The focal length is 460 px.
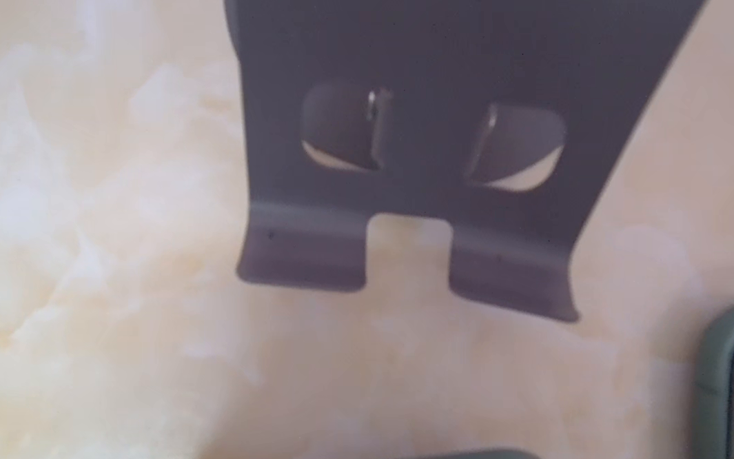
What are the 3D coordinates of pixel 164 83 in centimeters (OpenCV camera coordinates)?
(-4.1, -2.7, 9.5)

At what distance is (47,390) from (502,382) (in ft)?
0.306

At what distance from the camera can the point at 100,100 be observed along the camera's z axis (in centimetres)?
9.5

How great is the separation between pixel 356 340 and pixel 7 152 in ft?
0.260

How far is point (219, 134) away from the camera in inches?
3.74

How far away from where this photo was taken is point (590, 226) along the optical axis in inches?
3.77

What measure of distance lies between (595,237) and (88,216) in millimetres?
103

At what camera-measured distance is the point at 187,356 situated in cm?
9.3

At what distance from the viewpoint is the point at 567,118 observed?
0.224ft

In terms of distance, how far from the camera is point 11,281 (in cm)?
9.2

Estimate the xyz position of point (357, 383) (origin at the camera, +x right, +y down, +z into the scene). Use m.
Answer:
(-0.002, 0.030, 0.093)

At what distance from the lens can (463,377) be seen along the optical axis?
93 mm

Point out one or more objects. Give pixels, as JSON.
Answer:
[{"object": "emptied phone stand", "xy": [414, 36]}]

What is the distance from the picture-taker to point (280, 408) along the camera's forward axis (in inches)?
3.63

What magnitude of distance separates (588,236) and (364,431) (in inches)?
2.32
